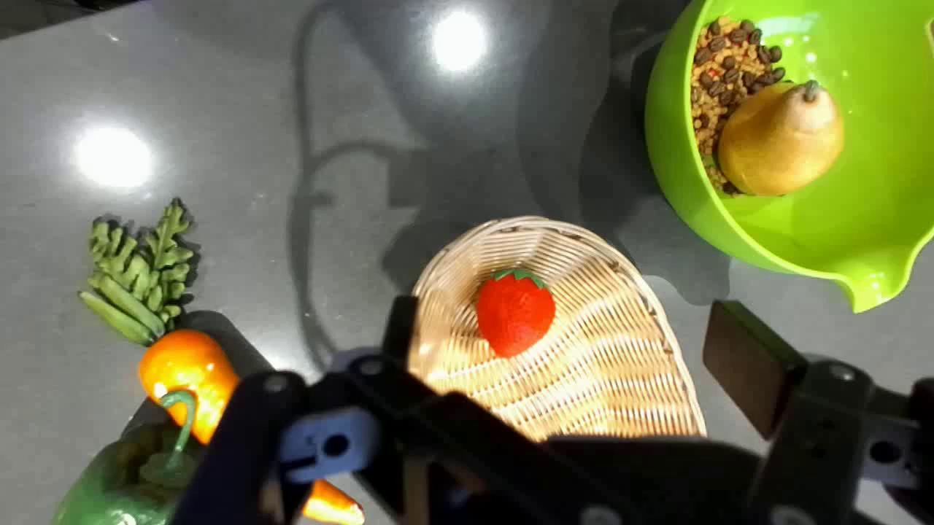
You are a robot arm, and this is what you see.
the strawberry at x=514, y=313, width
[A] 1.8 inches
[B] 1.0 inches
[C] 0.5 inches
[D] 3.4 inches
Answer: [A]
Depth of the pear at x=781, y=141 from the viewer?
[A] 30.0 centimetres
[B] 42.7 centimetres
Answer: [A]
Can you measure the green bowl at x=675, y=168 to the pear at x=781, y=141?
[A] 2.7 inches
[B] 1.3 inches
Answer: [A]
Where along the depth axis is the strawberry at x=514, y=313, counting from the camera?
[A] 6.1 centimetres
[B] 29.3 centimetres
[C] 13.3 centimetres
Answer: [B]
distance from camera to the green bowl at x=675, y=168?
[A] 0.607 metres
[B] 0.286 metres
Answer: [B]
